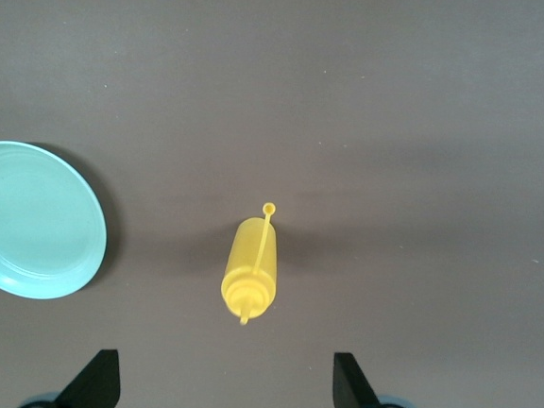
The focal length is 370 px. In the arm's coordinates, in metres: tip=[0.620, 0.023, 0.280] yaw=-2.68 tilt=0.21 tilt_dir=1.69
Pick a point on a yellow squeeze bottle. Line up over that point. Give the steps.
Yellow squeeze bottle: pixel (249, 277)
Spot straight below the gripper: (258, 203)
Gap right in the picture ≈ -0.001 m
Gap up in the picture ≈ -0.027 m
Picture right, in the arm's axes = (cos(yaw), sin(yaw)) = (cos(-2.68), sin(-2.68)) = (-0.895, -0.445)
Picture up, in the arm's axes = (-sin(yaw), cos(yaw)) = (0.445, -0.895)
Move = gap right × picture right + gap up × picture up = -0.001 × (-0.895, -0.445) + (-0.027) × (0.445, -0.895) = (-0.011, 0.025) m
New position = tip + move = (0.620, 0.023) + (-0.011, 0.025) = (0.609, 0.048) m
Length of the move = √((-0.011)² + 0.025²) = 0.027 m
Already lined up (within 0.02 m)? 0.027 ≥ 0.02, so no
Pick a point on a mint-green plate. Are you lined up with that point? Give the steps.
Mint-green plate: pixel (27, 228)
Spot straight below the gripper: (258, 203)
Gap right in the picture ≈ -0.289 m
Gap up in the picture ≈ -0.031 m
Picture right, in the arm's axes = (cos(yaw), sin(yaw)) = (cos(-2.68), sin(-2.68)) = (-0.895, -0.445)
Picture up, in the arm's axes = (-sin(yaw), cos(yaw)) = (0.445, -0.895)
Move = gap right × picture right + gap up × picture up = -0.289 × (-0.895, -0.445) + (-0.031) × (0.445, -0.895) = (0.245, 0.156) m
New position = tip + move = (0.620, 0.023) + (0.245, 0.156) = (0.865, 0.179) m
Length of the move = √(0.245² + 0.156²) = 0.290 m
Lined up (within 0.02 m)? 0.290 ≥ 0.02, so no
